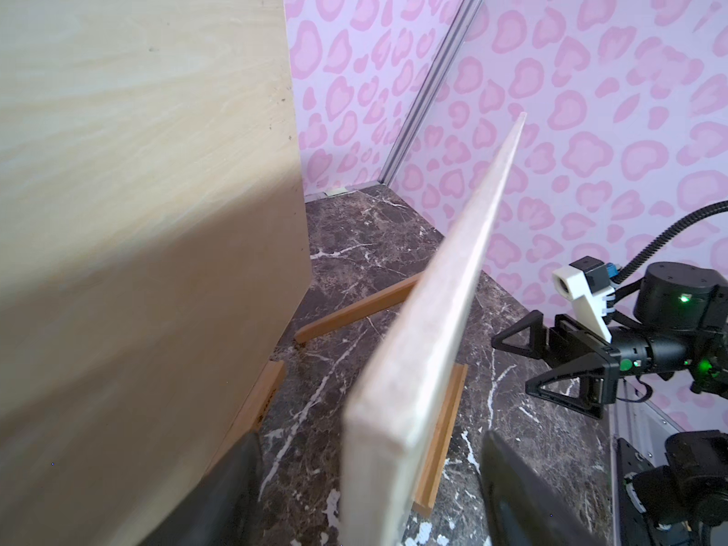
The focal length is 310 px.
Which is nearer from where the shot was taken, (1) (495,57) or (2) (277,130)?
(2) (277,130)

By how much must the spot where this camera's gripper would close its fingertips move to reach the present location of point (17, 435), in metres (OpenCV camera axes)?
(-0.134, 0.008, 0.023)

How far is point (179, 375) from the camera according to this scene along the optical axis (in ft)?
0.645

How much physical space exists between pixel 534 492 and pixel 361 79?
65.3cm

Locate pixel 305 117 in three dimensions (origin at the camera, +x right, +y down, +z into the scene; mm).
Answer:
(-104, -257, 542)

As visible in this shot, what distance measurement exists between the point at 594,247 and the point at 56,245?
860mm

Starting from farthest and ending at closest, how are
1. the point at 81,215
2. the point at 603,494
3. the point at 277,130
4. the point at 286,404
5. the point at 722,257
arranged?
1. the point at 722,257
2. the point at 603,494
3. the point at 286,404
4. the point at 277,130
5. the point at 81,215

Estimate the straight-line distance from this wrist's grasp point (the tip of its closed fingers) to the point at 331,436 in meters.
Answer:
0.288

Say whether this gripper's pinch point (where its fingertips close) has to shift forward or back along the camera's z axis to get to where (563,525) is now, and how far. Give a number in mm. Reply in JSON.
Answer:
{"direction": "back", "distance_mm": 36}

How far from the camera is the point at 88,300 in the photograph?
134 millimetres

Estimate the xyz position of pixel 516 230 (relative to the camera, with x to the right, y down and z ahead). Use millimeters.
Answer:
(387, -102, 769)

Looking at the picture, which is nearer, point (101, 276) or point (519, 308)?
point (101, 276)

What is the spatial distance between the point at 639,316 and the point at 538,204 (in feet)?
1.394

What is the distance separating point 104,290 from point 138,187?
46 millimetres

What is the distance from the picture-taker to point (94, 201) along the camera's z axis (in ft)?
0.419

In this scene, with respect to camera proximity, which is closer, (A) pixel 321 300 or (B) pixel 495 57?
(A) pixel 321 300

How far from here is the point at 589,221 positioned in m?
0.677

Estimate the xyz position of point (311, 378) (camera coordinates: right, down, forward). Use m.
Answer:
(-0.066, 0.125, 0.388)

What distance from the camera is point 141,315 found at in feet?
0.526

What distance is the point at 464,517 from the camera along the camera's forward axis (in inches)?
13.95

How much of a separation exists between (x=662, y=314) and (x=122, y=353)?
19.54 inches

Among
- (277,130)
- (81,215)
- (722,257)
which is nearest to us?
(81,215)

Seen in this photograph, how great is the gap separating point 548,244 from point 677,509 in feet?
1.614

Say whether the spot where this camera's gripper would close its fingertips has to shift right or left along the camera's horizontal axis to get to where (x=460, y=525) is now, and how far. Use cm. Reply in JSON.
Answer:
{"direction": "right", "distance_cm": 10.9}

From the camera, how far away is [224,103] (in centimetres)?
18.3

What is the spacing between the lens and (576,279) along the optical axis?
0.345 metres

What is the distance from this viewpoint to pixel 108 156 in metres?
0.129
